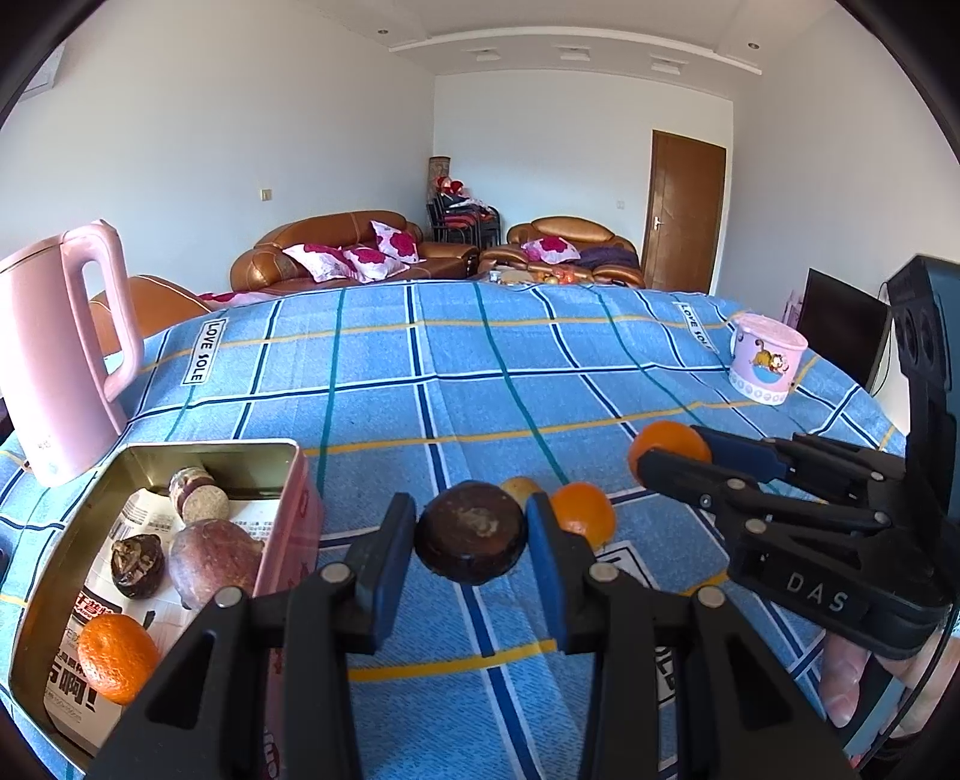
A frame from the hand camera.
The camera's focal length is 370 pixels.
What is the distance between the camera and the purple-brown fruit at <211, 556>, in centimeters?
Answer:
Around 11.5 cm
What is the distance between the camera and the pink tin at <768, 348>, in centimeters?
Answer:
Around 30.3 cm
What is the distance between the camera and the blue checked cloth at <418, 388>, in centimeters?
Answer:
Around 31.1 cm
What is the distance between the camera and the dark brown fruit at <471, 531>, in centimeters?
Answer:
Around 11.0 cm
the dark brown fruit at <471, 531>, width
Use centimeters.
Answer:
Around 3.4 cm
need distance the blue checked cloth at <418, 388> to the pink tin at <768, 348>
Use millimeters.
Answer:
Around 378 mm
